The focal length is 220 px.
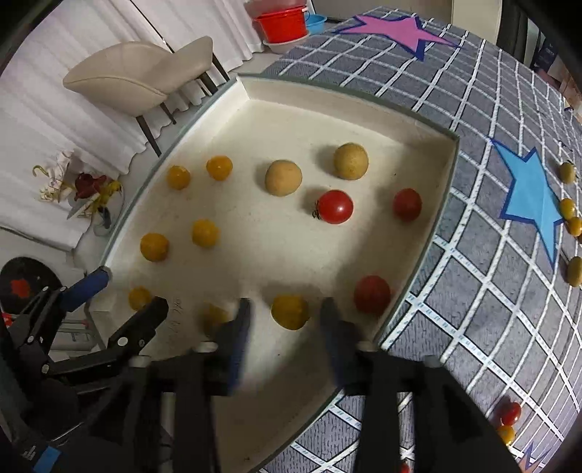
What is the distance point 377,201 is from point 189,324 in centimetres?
16.1

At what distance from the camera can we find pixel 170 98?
1.050 metres

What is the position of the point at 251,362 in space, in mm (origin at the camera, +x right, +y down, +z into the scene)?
(-22, 75, 134)

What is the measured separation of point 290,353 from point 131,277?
167 millimetres

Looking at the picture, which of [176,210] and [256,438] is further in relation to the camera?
[176,210]

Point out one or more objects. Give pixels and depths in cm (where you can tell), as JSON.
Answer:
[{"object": "white tray", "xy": [439, 202], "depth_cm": 10.0}, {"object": "red tomato", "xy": [371, 294], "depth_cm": 11.2}, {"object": "blue star", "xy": [529, 203]}]

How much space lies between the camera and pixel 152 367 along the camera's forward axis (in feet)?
0.197

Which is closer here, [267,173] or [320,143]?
[267,173]

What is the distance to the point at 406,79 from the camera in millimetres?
163

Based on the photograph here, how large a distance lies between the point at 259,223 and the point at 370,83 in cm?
18.7

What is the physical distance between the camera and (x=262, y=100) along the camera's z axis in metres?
0.195

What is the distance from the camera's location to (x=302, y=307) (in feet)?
0.391

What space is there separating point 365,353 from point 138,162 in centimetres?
160.0

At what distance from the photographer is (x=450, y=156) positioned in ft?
0.374

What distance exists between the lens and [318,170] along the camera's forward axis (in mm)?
157

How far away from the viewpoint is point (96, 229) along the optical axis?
110.6cm

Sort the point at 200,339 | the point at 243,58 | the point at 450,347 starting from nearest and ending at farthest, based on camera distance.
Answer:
the point at 450,347 → the point at 200,339 → the point at 243,58

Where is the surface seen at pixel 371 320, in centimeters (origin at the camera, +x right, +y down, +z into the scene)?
(5.1, 4.3, 12.1)
